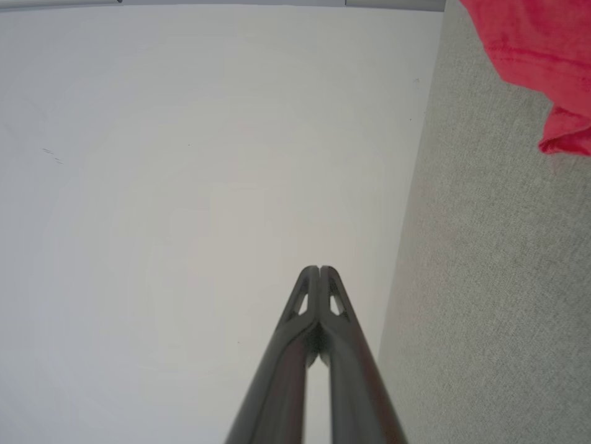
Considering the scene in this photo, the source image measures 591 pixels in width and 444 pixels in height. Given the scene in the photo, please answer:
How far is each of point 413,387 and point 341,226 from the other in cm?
38.8

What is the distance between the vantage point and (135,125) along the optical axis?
0.570 m

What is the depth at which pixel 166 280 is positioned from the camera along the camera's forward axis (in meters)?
0.655

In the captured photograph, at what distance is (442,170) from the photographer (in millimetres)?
274

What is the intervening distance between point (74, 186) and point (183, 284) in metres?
0.270

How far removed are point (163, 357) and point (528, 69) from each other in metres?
0.795

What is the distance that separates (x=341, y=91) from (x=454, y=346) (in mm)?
492

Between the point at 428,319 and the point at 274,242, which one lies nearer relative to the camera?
the point at 428,319

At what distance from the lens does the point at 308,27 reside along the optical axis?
1.785 feet

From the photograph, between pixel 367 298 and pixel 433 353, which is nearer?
pixel 433 353

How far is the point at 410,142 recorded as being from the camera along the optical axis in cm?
58.9

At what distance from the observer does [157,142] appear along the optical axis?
580mm

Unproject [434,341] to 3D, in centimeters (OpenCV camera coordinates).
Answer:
(12.8, 10.9, 26.4)

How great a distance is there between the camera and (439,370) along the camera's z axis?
0.251m

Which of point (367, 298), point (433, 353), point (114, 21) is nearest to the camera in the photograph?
point (433, 353)

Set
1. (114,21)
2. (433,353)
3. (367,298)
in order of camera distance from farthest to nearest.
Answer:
(367,298) > (114,21) > (433,353)

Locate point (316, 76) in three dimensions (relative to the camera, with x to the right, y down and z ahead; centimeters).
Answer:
(3.9, -26.6, 57.9)

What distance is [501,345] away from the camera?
0.174 metres

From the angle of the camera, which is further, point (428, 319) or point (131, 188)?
point (131, 188)

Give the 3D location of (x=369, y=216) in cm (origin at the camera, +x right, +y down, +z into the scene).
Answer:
(15.9, -1.3, 65.0)

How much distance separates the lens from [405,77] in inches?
21.62

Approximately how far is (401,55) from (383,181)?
8.84 inches

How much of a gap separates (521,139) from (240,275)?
1.864 ft
